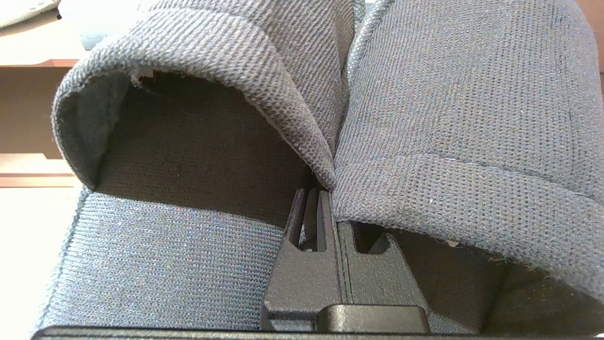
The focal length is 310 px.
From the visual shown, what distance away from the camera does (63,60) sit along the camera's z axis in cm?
56.6

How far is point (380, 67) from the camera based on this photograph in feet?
0.45

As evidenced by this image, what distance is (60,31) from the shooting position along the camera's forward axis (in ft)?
2.00
